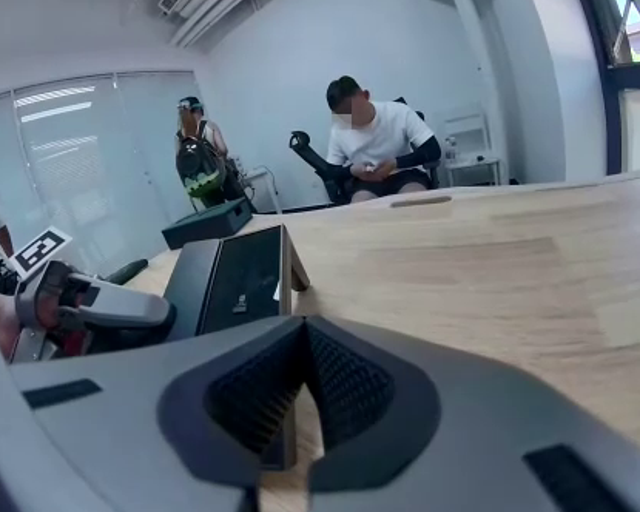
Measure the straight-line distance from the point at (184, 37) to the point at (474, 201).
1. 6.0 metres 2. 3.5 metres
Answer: 2
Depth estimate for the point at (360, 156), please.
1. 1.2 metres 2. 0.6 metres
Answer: 1
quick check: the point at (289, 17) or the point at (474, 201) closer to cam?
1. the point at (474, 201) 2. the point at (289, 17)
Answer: 1
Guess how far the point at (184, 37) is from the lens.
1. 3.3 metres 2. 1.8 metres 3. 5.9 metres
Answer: 2
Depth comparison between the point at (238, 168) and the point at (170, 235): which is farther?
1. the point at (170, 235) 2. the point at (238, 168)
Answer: 2
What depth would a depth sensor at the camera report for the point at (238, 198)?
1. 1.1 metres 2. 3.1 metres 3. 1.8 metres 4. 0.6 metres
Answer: 3
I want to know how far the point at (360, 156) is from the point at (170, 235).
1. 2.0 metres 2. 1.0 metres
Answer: 2
